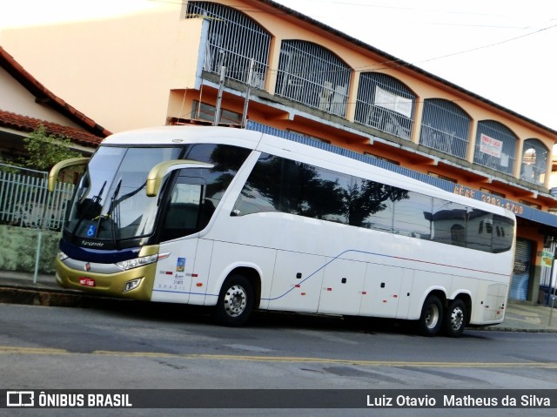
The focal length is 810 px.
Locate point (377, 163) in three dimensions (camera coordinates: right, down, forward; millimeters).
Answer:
(3197, -1464, 26109)

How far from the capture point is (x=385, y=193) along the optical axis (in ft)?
57.7

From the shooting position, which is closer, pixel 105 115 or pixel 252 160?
pixel 252 160

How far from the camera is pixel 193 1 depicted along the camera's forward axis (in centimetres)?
2489

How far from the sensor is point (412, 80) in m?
32.9

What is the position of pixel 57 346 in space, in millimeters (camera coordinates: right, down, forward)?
(-2537, 1575, 9242)

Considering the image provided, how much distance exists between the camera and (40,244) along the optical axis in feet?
52.9

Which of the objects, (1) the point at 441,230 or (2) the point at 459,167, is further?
(2) the point at 459,167

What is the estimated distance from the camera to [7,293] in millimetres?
13336

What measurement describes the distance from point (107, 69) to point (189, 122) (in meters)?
5.92

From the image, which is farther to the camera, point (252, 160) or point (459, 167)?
point (459, 167)

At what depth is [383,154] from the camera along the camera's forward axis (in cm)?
3247

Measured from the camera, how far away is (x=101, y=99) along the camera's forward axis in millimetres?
27031

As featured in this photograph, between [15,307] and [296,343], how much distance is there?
4.54 meters

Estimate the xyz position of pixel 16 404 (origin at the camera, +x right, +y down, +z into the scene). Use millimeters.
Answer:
(-2047, 1527, 6293)

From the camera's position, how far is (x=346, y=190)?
650 inches

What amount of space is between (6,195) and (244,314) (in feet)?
20.3

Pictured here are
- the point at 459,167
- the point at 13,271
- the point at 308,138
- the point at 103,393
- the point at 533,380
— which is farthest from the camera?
the point at 459,167

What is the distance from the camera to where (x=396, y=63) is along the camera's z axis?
1237 inches

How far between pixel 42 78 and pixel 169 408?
24.6 metres

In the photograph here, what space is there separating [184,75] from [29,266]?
8.89 m

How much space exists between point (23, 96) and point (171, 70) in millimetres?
4426

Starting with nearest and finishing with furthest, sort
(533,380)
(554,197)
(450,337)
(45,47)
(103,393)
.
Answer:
1. (103,393)
2. (533,380)
3. (450,337)
4. (45,47)
5. (554,197)
